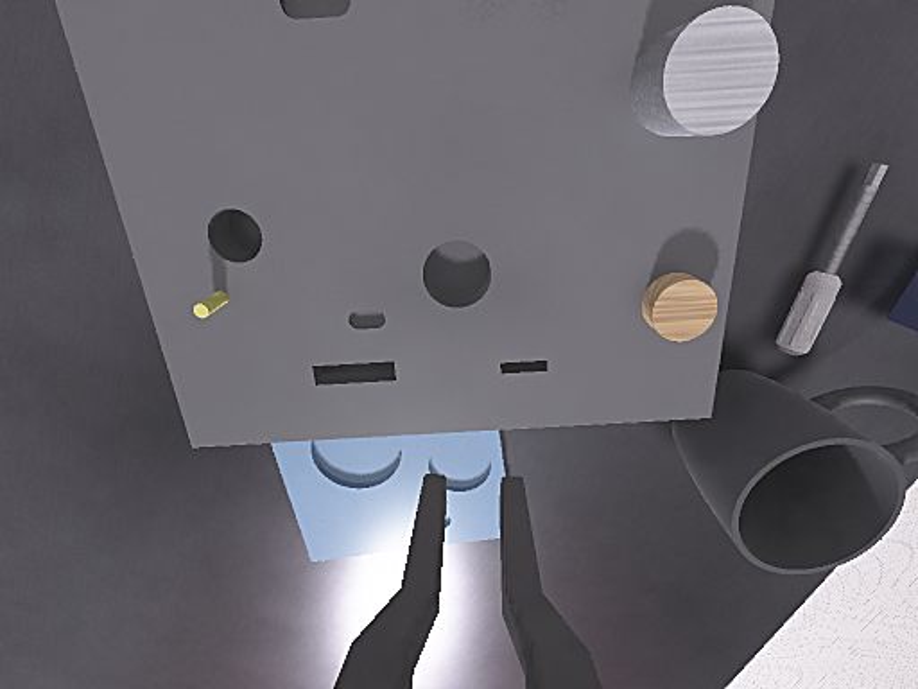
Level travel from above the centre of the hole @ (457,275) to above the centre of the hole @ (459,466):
13 cm
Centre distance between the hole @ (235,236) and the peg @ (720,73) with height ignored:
16 cm
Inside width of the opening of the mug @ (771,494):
7 cm
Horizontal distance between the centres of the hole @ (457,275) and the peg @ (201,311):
9 cm
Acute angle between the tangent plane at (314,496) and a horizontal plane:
0 deg
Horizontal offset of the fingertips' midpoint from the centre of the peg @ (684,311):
8 cm
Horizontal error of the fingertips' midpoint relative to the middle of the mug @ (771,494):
17 cm
